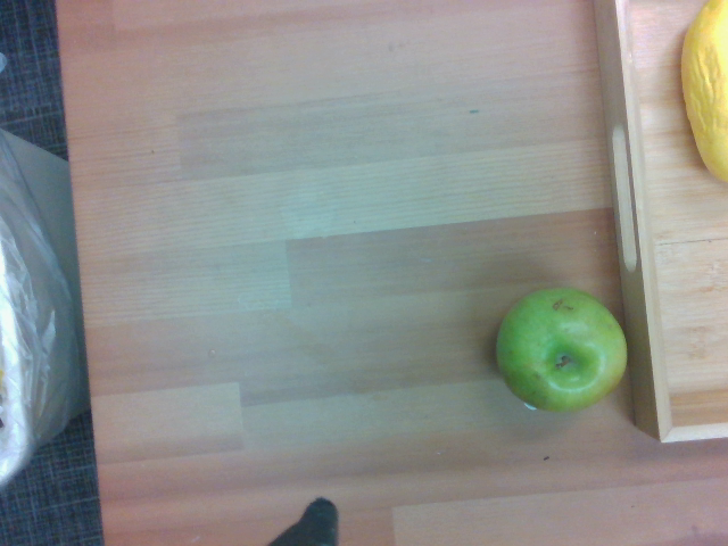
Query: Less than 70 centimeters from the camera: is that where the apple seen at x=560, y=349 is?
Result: yes
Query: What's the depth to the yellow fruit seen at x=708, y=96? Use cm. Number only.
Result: 40.9
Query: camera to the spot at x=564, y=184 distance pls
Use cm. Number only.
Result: 43.6
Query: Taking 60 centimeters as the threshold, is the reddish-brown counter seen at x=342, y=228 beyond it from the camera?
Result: no
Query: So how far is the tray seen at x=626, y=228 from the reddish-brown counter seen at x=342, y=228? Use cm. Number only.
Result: 17.3
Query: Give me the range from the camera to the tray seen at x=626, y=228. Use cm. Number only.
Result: 42.0
